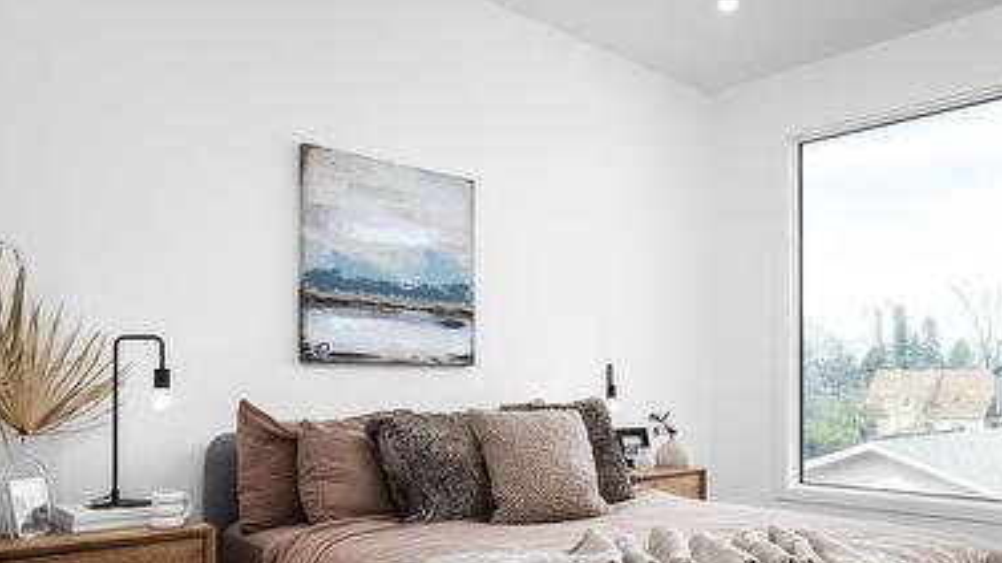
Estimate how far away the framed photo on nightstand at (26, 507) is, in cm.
233.2
